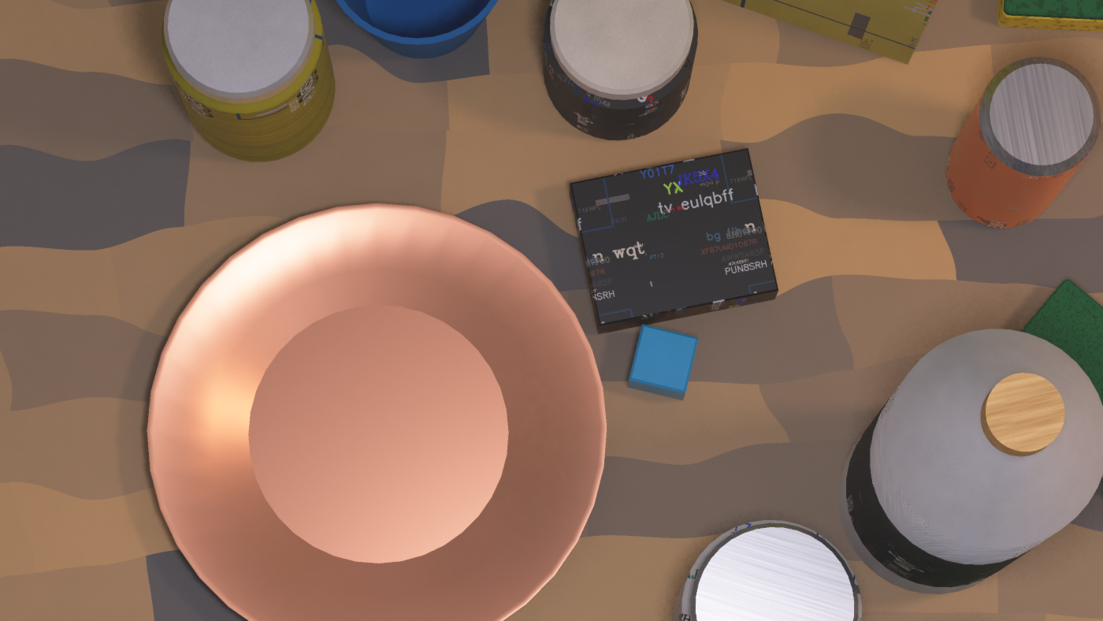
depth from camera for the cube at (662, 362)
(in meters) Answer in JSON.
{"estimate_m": 1.65}
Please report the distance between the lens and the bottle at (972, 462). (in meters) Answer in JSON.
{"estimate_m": 1.39}
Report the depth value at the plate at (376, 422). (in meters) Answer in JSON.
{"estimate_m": 1.67}
